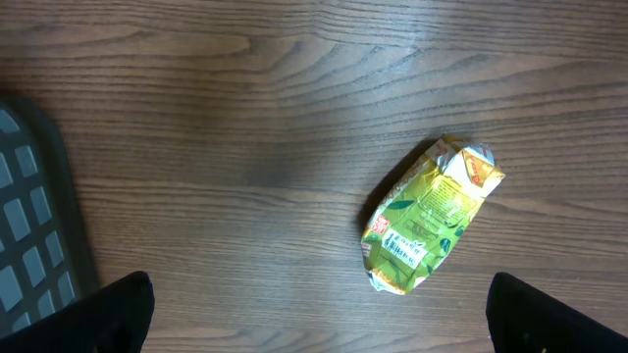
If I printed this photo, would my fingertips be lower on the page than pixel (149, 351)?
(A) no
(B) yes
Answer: A
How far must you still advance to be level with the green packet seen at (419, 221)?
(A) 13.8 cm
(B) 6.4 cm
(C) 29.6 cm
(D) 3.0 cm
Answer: A
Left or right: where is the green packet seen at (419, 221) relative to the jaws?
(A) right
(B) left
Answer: A
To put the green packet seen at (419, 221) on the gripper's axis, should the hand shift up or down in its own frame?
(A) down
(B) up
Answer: A
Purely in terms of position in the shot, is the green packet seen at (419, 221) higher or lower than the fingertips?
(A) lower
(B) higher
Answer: B
